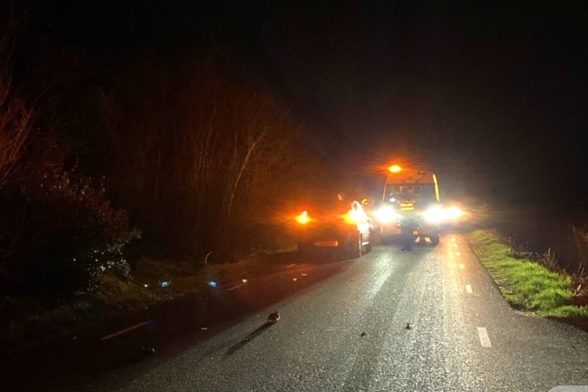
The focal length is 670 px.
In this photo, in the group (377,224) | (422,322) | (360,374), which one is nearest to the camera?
(360,374)

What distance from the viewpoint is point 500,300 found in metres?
13.4

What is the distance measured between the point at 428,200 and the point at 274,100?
8128mm

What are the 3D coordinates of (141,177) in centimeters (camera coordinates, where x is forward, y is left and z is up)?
(2248, 511, 60)

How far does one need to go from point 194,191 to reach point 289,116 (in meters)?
7.14

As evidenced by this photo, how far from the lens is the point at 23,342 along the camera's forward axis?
33.6ft

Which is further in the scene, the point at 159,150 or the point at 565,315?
the point at 159,150

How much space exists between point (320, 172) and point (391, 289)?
25915mm

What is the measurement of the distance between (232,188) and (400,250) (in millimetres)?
7271

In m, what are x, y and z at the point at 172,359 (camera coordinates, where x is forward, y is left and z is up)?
(8.50, 1.56, -2.09)

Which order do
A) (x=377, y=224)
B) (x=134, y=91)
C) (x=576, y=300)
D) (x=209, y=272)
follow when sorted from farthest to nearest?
(x=377, y=224) → (x=134, y=91) → (x=209, y=272) → (x=576, y=300)

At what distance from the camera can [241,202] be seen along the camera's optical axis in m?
27.4

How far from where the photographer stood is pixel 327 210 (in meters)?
23.2

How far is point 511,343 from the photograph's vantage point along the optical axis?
9.19m

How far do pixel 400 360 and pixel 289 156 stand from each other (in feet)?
69.8

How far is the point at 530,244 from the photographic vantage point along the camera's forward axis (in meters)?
31.2

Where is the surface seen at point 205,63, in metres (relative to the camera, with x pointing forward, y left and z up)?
(23.84, 3.11, 4.66)

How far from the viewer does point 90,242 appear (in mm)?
14332

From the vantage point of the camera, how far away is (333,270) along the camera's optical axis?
63.7 ft

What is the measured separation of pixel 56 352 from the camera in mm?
9444

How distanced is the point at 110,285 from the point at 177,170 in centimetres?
939

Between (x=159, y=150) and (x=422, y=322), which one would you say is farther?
(x=159, y=150)

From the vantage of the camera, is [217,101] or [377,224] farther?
[377,224]
